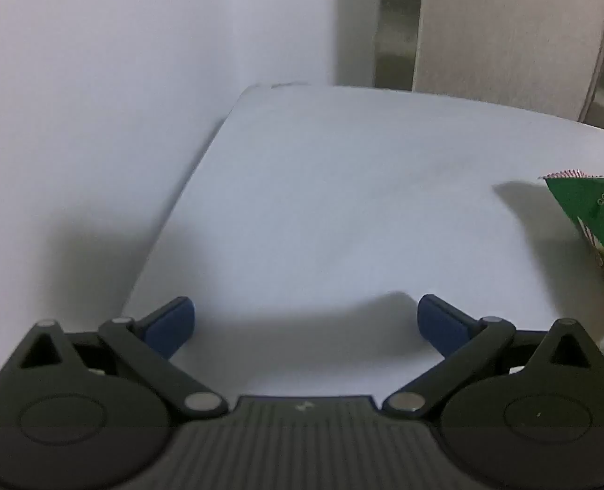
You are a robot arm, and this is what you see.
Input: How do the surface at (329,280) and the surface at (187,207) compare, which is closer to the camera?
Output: the surface at (329,280)
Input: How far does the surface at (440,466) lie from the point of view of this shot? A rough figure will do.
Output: approximately 5 cm
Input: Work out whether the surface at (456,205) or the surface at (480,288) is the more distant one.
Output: the surface at (456,205)
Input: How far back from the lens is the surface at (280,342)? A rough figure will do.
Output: approximately 14 cm
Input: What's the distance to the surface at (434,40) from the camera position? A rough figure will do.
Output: approximately 35 cm
